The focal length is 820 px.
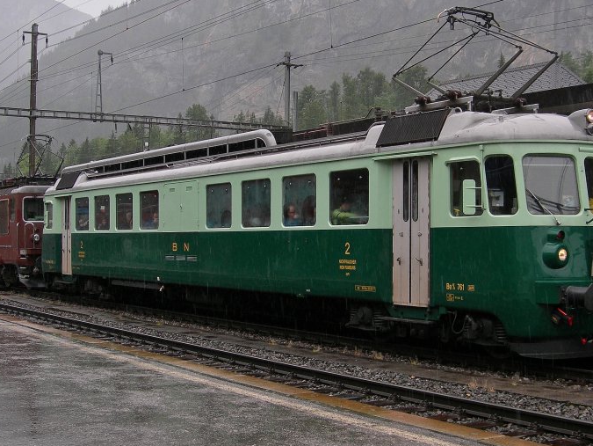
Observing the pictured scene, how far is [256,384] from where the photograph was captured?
9547 millimetres

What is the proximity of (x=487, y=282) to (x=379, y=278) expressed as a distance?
6.00 feet

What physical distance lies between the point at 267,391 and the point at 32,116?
83.3 feet

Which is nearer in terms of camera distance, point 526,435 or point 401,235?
point 526,435

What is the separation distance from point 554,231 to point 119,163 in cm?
1207

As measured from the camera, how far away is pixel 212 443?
6.74 metres

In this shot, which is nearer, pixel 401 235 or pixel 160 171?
pixel 401 235

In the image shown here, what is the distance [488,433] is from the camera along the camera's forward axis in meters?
7.34

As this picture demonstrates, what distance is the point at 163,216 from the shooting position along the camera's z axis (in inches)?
660

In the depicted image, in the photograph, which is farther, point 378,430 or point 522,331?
point 522,331

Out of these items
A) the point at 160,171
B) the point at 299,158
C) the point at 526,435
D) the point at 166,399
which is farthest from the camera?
the point at 160,171

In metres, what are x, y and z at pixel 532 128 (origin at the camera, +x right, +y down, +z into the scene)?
(2.97, -1.18, 10.23)

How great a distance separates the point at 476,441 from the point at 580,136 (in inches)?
198

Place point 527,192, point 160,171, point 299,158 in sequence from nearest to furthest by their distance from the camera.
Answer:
point 527,192 < point 299,158 < point 160,171

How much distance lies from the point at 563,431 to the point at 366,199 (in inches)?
207

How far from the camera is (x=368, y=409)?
8.25m

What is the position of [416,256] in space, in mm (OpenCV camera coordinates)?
(1628, 451, 11041)

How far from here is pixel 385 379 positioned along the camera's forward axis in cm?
995

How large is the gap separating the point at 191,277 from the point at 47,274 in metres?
9.01

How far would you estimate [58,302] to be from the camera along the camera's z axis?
21807 mm

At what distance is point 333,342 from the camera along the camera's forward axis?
1325cm

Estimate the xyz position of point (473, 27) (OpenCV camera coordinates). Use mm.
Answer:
(2732, -3017, 12620)

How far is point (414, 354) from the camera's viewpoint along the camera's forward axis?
1182 cm
